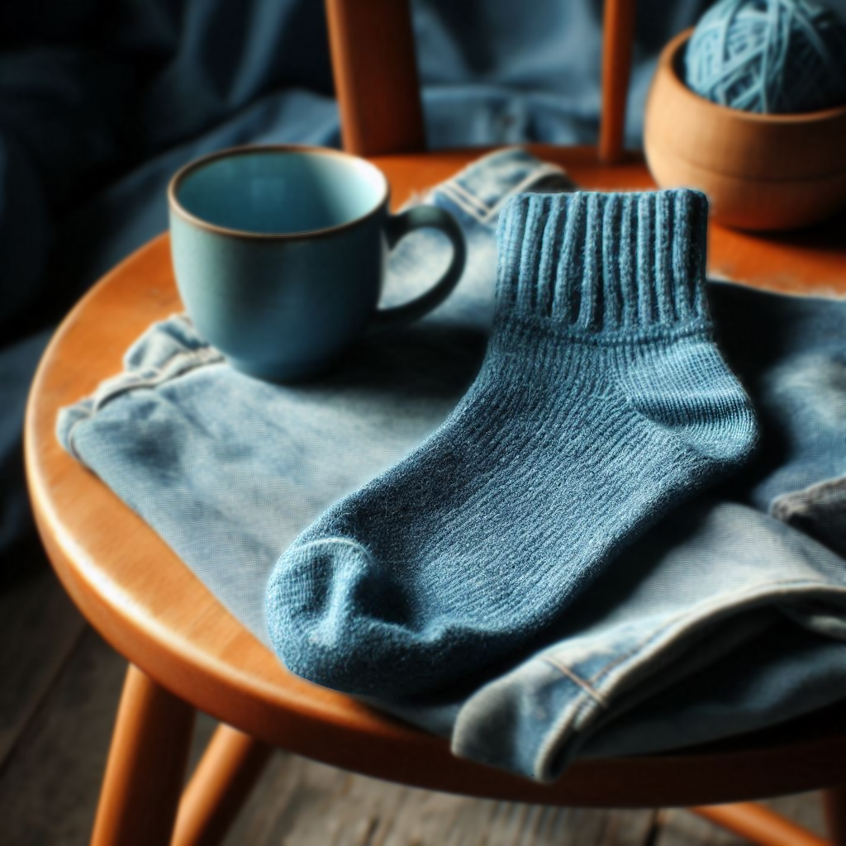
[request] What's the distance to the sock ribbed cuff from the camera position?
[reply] 63.5 centimeters.
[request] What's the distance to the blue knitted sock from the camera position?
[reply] 59.3 centimeters.
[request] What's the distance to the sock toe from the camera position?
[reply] 52.0 centimeters.
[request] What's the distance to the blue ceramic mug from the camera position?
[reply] 62.3 centimeters.
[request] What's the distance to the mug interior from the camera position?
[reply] 69.9 centimeters.
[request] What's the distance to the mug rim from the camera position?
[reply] 69.1 centimeters.
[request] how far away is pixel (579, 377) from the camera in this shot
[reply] 62.6 centimeters.
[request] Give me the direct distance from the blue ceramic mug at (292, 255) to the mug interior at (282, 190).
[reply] 8.6 centimeters.
